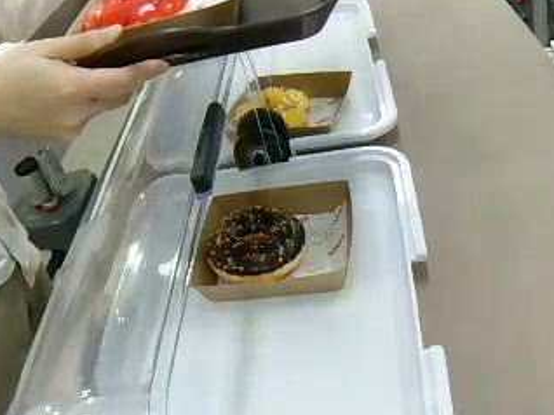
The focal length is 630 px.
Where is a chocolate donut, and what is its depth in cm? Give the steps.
Position in the image: (258, 241)
Opposite edges: (208, 244), (304, 244)
Span in the image = 304 − 208 = 96 px
Physical span ≈ 9.1 cm
Distance from the camera = focal length × physical span ÷ span in the image = 630 × 9.1 ÷ 96 = 59.7 cm
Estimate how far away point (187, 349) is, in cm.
54.3
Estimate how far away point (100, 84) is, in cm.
40.8
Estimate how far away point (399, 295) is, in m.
0.52
